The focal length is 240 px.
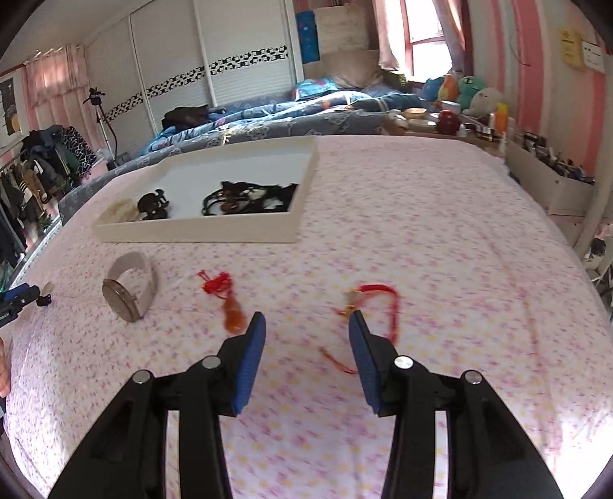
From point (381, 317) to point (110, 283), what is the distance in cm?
22.2

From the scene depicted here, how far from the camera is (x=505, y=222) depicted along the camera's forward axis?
22.0cm

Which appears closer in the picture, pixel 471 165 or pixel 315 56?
pixel 471 165

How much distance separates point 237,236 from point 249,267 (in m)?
0.040

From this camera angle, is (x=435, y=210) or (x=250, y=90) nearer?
(x=435, y=210)

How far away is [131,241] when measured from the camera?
0.886 ft

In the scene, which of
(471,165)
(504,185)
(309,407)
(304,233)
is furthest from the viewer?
(471,165)

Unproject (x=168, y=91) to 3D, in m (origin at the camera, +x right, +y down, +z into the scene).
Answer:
(-1.719, -1.979, 2.192)

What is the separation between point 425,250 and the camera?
8.03 inches

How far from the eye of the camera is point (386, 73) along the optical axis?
1731 millimetres

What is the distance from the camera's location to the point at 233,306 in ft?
0.579

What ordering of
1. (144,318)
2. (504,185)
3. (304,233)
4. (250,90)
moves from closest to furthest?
(144,318)
(304,233)
(504,185)
(250,90)

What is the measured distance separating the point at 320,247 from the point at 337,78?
2.478 m

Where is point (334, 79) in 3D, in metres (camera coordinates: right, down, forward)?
(0.282, -1.710, 1.993)

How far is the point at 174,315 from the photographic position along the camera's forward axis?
0.179 meters

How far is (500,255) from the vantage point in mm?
184

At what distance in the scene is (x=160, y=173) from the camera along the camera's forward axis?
1.399 feet

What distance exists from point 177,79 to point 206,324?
3241 mm

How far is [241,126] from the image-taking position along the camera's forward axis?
0.823 meters

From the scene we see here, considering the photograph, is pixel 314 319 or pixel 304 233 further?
pixel 304 233

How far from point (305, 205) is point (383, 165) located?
16.0 cm

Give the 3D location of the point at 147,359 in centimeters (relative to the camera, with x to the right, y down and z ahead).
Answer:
(-12.6, 8.6, 14.7)

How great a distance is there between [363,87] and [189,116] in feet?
5.765
